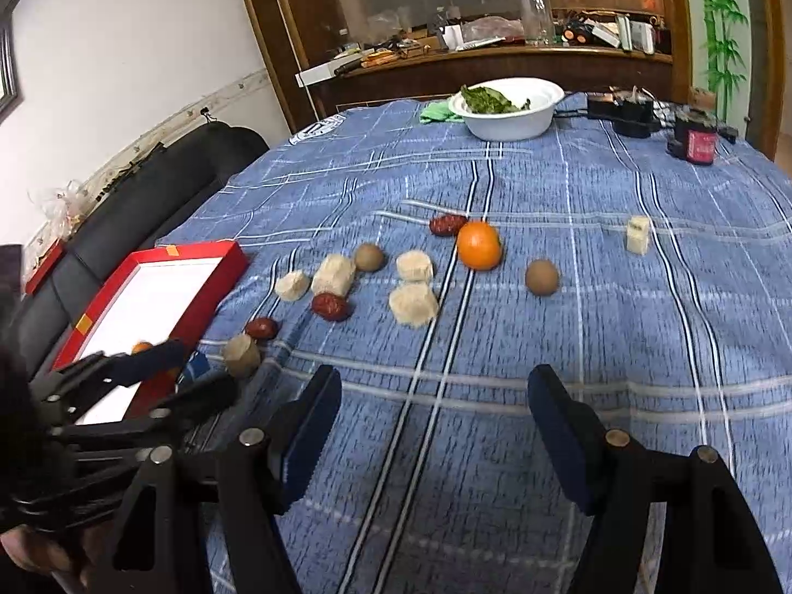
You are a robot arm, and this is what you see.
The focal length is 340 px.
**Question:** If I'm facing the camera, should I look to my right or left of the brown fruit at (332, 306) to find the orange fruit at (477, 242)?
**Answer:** Left

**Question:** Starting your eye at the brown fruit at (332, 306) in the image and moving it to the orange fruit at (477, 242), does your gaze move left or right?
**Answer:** Right

